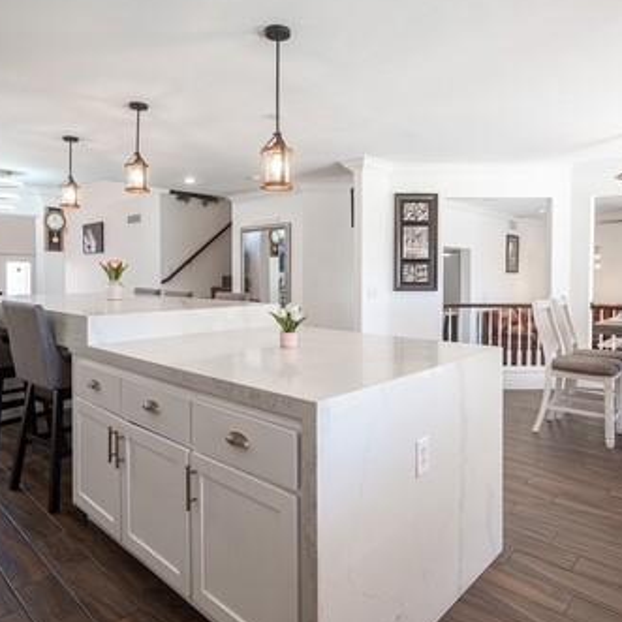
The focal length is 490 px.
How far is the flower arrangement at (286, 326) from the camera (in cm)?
223.4
